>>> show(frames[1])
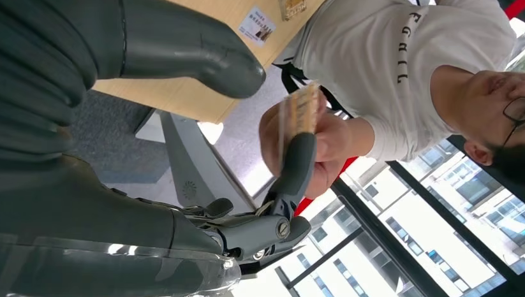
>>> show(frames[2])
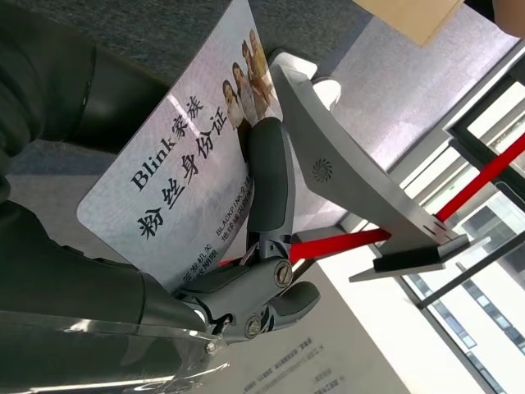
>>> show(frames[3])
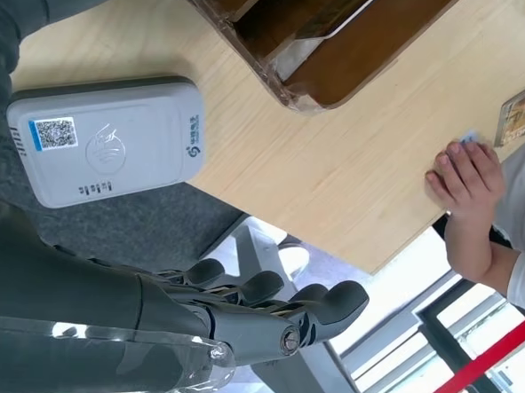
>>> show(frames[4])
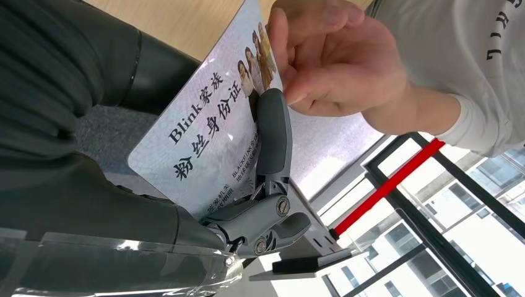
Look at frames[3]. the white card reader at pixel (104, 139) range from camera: 26cm.
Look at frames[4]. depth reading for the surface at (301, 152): 246cm.
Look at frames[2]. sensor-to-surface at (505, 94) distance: 309cm.
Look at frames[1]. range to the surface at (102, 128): 140cm.
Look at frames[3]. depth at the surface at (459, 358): 313cm.
